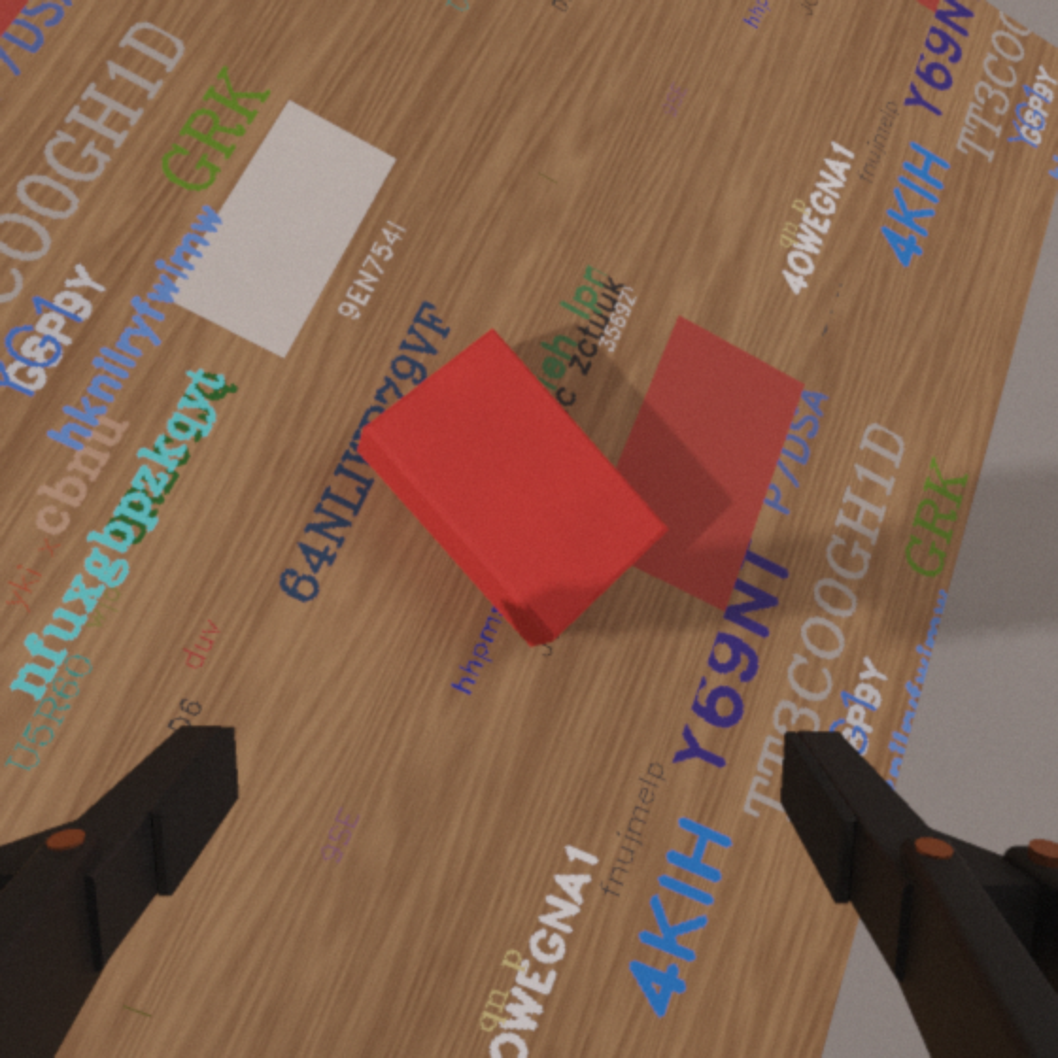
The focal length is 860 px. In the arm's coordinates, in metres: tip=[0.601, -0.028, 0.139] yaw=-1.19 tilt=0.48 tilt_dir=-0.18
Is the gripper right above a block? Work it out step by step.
Block: pixel (511, 488)
Where the gripper would land: (440, 745)
Offset right in the image ≈ 0.012 m
Offset up in the image ≈ 0.067 m
Image right, in the arm's axes = (cos(yaw), sin(yaw)) = (cos(-1.19), sin(-1.19)) = (0.372, -0.928)
Image up, in the arm's axes = (-sin(yaw), cos(yaw)) = (0.928, 0.372)
Move = offset right × image right + offset up × image up = 0.012 × (0.372, -0.928) + 0.067 × (0.928, 0.372) = (0.067, 0.014) m
Goal = tip + move = (0.601, -0.028) + (0.067, 0.014) = (0.668, -0.014) m
Distance to move = √(0.067² + 0.014²) = 0.068 m
Lined up (within 0.02 m)? 0.068 ≥ 0.02, so no
